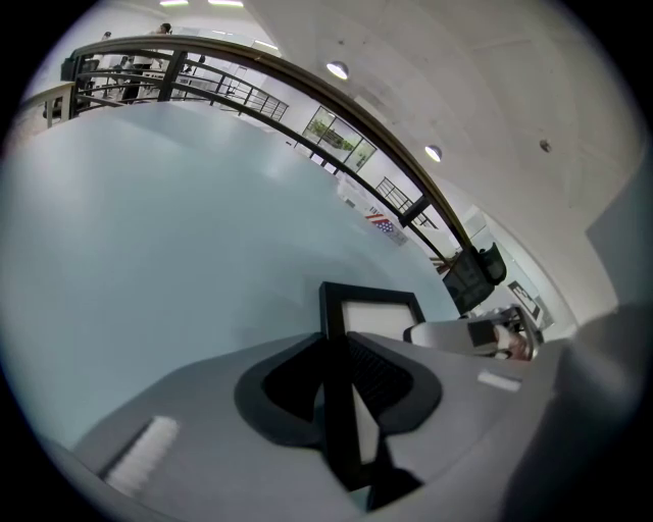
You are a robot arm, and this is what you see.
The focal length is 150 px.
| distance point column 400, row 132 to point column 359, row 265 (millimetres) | 6780 |
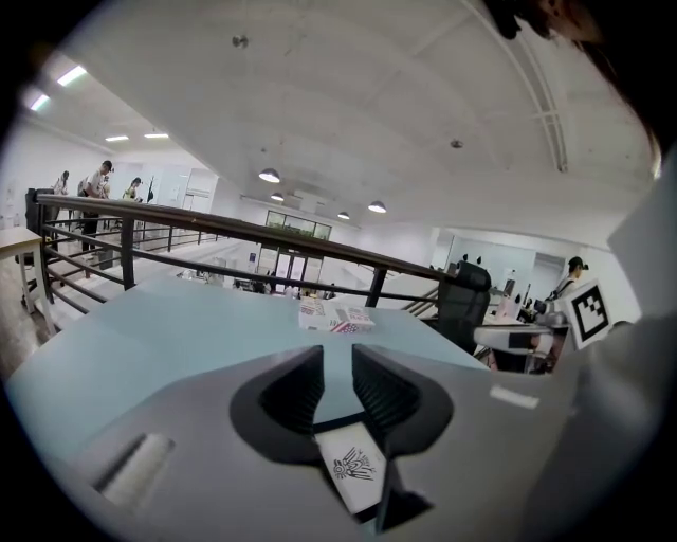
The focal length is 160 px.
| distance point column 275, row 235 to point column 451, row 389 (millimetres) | 697 |
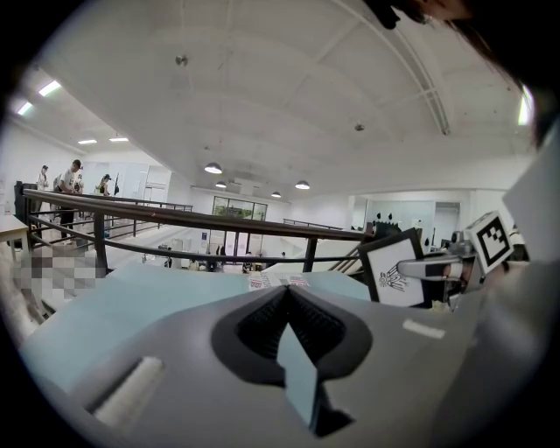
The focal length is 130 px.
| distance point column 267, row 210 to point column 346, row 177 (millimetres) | 4032 |
